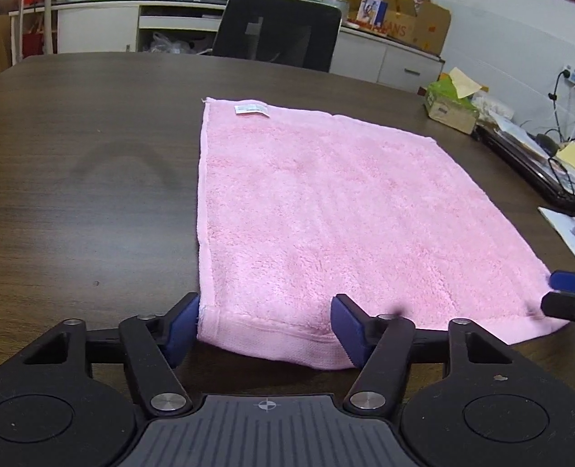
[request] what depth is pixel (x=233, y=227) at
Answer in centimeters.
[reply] 20.6 centimeters
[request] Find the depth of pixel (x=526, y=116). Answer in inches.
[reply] 46.7 inches
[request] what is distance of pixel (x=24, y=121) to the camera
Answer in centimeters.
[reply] 27.0 centimeters
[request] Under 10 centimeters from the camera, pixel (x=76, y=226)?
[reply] nope
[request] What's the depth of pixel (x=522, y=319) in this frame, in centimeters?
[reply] 20.1 centimeters
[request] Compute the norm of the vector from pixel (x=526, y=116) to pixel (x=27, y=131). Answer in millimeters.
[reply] 1696 millimeters
